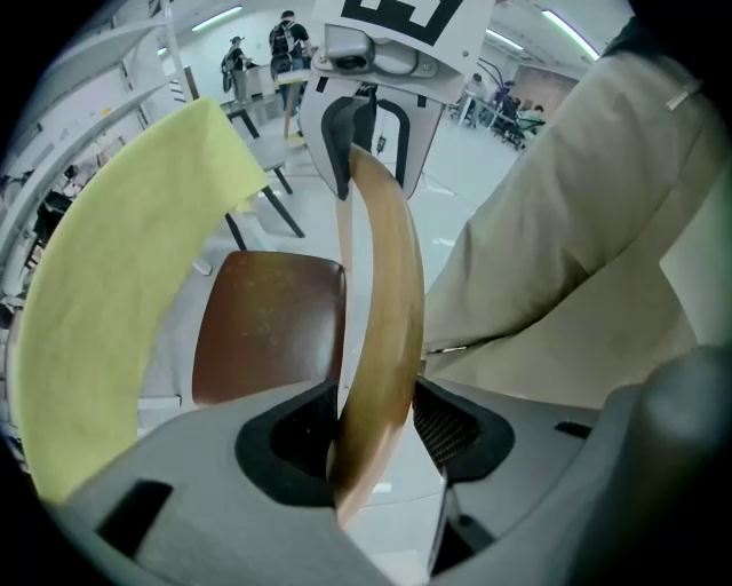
Pixel column 333, row 234 is less than 0.5 m from camera, true?
Answer: Nope
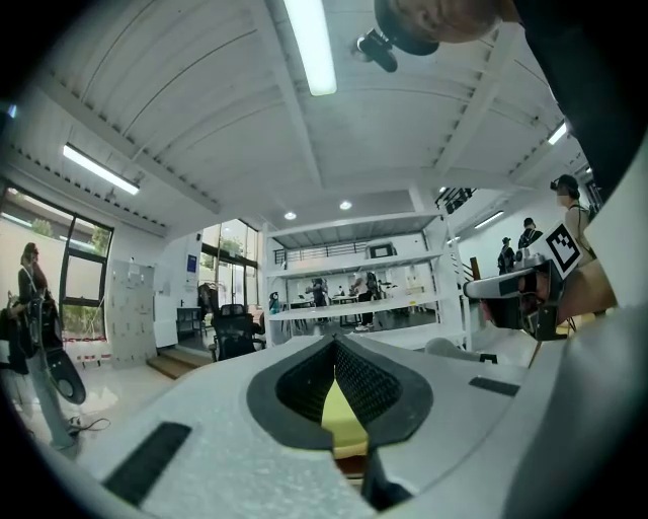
Pixel column 397, row 142 is less than 0.78 m from camera, true?
Answer: Nope
